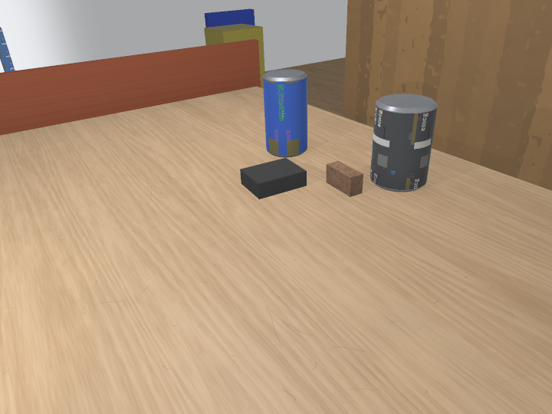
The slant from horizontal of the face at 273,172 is 0 deg.
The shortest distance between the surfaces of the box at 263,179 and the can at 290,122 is 2 inches.
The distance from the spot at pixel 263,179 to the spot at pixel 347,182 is 4 inches.
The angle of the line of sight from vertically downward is 61 deg.
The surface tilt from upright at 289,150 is 0 deg.
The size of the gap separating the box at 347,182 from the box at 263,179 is 1 inch.
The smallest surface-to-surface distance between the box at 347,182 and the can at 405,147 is 1 inch.
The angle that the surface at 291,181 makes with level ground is 90 deg.
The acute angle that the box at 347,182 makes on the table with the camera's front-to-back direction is 29 deg.
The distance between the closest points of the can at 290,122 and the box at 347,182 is 4 inches.
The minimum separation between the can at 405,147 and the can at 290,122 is 5 inches.
